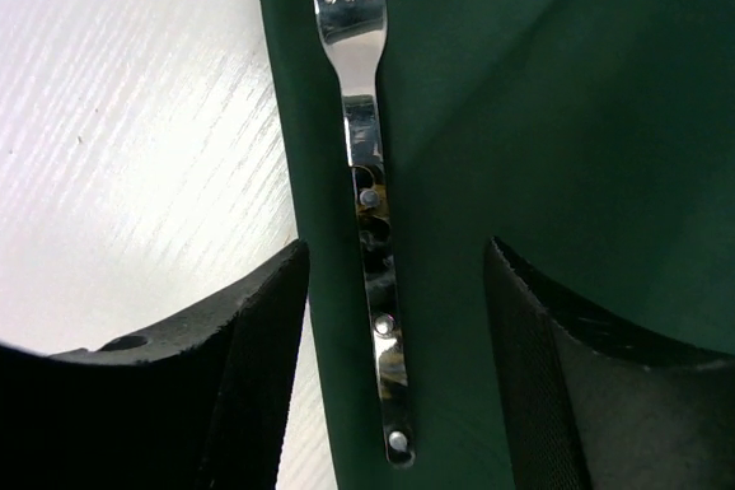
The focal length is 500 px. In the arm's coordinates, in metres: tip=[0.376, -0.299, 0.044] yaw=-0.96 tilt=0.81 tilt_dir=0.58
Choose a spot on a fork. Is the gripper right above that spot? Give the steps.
Fork: at (365, 121)
Spot straight below the gripper: (390, 233)
Offset right in the picture ≈ -0.009 m
Offset up in the picture ≈ 0.040 m
Picture right, in the arm's axes = (cos(yaw), sin(yaw)) = (cos(-0.96), sin(-0.96)) = (0.574, -0.819)
Picture up, in the arm's axes = (-sin(yaw), cos(yaw)) = (0.819, 0.574)
Move = offset right × picture right + offset up × picture up = -0.009 × (0.574, -0.819) + 0.040 × (0.819, 0.574) = (0.028, 0.030) m
Goal = tip + move = (0.376, -0.299) + (0.028, 0.030) = (0.404, -0.269) m
Length of the move = √(0.028² + 0.030²) = 0.041 m
Lined up (within 0.02 m)? 0.041 ≥ 0.02, so no
